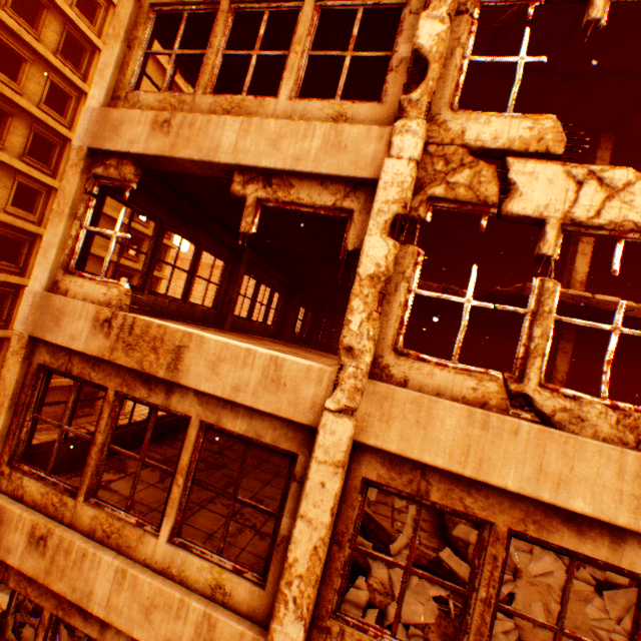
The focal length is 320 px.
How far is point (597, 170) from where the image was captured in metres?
3.43

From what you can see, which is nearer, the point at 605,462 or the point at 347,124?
the point at 605,462

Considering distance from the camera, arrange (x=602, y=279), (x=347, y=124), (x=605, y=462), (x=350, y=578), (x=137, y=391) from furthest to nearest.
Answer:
(x=602, y=279)
(x=350, y=578)
(x=137, y=391)
(x=347, y=124)
(x=605, y=462)

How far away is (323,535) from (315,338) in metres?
15.8

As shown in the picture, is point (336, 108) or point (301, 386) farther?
point (336, 108)

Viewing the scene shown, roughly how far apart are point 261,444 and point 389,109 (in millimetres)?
4475

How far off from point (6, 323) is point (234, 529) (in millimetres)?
21353

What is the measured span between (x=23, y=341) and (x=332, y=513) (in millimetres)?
5094

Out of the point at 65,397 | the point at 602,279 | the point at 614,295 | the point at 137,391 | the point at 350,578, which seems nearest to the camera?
the point at 137,391

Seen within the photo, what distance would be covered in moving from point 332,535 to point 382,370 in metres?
1.92

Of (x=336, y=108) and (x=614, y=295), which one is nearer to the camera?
(x=336, y=108)

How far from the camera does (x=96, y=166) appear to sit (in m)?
5.09

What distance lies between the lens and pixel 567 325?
9461 mm

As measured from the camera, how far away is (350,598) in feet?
14.6

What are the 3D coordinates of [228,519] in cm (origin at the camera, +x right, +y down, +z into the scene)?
(-113, 245, 395)

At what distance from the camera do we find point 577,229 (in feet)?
11.3

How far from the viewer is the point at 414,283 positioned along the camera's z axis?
3775 millimetres

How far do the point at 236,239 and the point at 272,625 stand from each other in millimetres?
8345

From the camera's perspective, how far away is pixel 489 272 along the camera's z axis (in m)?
15.8

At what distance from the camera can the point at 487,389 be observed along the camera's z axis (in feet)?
11.2

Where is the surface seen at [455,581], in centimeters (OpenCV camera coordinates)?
(210, 407, 500)

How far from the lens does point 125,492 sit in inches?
219

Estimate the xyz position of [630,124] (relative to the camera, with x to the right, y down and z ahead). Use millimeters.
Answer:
(9007, -5689, 9312)
